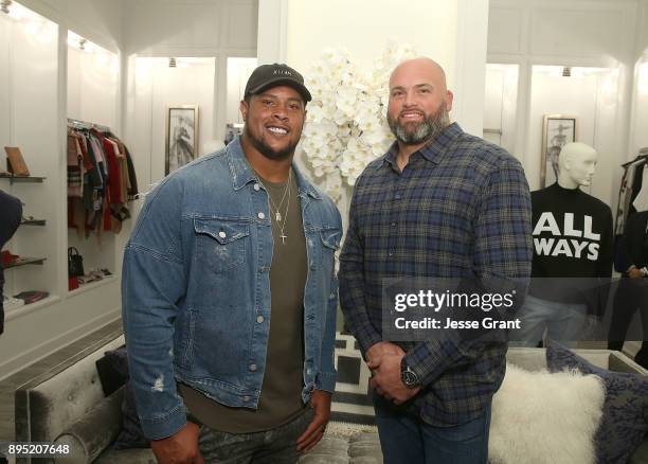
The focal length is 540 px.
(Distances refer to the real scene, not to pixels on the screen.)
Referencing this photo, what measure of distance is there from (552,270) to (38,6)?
162 inches

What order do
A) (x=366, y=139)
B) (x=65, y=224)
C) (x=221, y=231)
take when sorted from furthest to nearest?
1. (x=65, y=224)
2. (x=366, y=139)
3. (x=221, y=231)

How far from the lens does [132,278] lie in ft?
3.87

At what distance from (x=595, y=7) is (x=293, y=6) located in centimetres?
422

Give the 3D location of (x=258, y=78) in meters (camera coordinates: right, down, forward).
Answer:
(-0.16, -0.37, 1.31)

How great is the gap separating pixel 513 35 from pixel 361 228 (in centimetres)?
458

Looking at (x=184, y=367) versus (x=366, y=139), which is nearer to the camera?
(x=184, y=367)

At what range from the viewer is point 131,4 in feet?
18.5

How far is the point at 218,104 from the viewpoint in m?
5.67

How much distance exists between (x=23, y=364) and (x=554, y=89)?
553 cm

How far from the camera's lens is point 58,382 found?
6.07ft

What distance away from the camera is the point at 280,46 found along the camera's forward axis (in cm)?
226

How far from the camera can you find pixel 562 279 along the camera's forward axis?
284cm

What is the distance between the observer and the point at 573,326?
2742 mm

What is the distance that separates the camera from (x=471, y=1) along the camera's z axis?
2195 mm

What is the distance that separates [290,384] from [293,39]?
1.52 meters

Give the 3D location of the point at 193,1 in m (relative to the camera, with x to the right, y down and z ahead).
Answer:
(-1.35, -2.39, 5.62)

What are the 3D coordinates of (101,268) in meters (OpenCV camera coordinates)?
(-2.34, 0.38, 5.69)

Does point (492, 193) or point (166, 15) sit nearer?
point (492, 193)

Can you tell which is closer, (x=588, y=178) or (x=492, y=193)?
(x=492, y=193)

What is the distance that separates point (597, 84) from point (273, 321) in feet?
18.0

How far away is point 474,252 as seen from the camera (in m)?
1.32

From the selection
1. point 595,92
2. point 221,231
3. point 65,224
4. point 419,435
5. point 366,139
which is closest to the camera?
point 221,231
